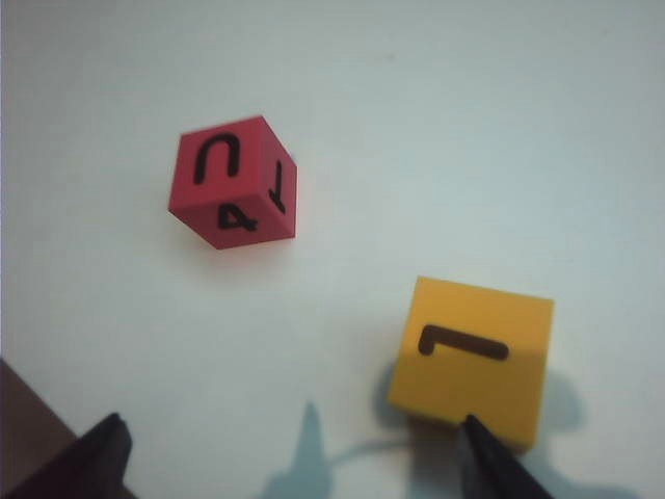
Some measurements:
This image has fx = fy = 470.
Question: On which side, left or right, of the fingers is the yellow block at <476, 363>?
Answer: right

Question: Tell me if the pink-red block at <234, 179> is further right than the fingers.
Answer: no

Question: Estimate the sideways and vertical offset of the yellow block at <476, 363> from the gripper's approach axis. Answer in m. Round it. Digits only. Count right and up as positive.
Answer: 0.06, -0.04

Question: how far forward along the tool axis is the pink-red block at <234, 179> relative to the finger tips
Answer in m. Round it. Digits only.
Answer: 0.16

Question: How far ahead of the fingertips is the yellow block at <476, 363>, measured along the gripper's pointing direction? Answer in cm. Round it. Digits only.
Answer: 6

